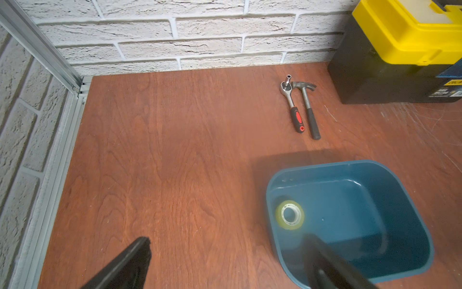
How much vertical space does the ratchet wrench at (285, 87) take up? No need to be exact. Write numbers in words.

Twenty-three millimetres

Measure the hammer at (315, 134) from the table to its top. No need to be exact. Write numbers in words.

Fifteen millimetres

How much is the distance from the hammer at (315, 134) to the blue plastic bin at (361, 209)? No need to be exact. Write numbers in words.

One hundred sixty-nine millimetres

